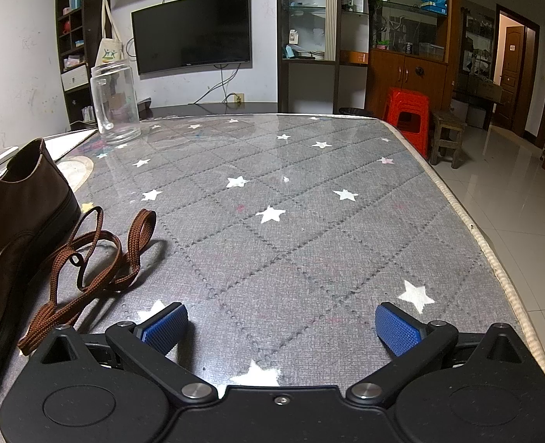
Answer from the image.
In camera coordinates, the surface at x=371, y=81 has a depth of 1.91 m.
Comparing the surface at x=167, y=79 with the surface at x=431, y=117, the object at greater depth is the surface at x=167, y=79.
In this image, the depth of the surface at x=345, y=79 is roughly 1.92 m.
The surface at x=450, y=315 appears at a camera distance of 0.14 m.
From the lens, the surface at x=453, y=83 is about 1.83 m away.
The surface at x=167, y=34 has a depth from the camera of 1.89 m.
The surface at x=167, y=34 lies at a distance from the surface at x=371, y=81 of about 1.67 m.
